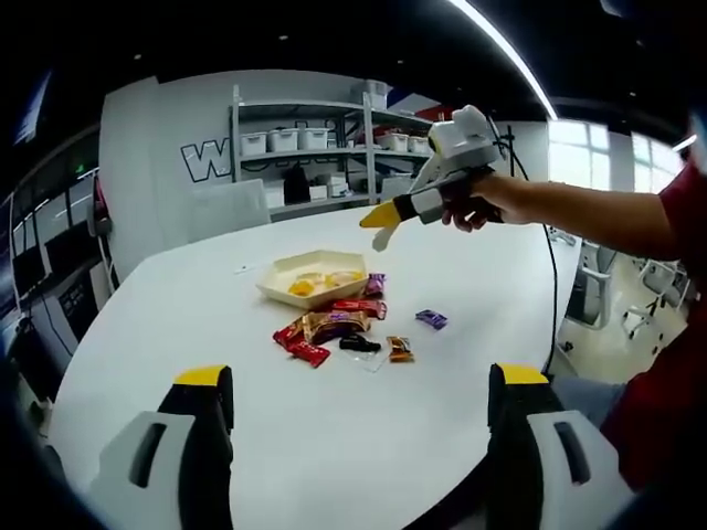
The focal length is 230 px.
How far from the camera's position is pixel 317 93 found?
236.5 centimetres

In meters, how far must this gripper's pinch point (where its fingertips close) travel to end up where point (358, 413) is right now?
0.106

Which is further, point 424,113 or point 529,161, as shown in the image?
point 529,161

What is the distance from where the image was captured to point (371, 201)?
8.405ft

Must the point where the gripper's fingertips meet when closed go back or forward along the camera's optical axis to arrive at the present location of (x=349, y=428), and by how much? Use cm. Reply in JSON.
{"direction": "forward", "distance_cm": 4.5}

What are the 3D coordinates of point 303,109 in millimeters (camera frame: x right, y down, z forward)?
(-616, -1741, 2130)

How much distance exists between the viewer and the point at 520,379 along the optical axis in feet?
0.250

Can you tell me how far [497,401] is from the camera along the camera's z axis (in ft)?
0.243

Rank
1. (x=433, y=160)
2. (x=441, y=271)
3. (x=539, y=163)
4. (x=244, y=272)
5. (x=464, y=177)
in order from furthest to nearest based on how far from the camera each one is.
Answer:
1. (x=539, y=163)
2. (x=244, y=272)
3. (x=441, y=271)
4. (x=433, y=160)
5. (x=464, y=177)

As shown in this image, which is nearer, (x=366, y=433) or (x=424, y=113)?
(x=366, y=433)

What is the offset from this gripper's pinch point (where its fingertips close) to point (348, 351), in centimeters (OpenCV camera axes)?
(-1.0, 5.3, 14.5)

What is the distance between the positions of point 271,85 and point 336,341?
301.5 cm

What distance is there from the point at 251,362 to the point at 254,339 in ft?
0.158

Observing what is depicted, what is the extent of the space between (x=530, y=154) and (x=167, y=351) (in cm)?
567.4

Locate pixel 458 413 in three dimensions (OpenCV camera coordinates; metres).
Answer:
(0.093, 0.137, 0.171)

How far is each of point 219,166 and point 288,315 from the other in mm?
2542

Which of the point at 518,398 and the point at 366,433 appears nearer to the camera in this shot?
the point at 518,398

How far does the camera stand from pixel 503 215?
258 millimetres

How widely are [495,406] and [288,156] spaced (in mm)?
2574

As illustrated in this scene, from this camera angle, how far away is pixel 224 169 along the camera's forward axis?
2131mm

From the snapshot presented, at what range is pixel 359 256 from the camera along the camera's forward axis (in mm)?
482

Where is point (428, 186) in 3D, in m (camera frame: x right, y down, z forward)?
(0.077, -0.089, 0.241)

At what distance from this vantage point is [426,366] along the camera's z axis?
0.236 metres

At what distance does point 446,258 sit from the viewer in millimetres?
534

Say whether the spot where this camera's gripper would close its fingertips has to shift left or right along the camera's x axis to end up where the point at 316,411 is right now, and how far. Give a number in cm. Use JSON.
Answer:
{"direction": "left", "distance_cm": 3.7}

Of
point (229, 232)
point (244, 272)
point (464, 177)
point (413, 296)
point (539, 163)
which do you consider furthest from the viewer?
point (539, 163)

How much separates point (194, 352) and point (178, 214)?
2474 mm
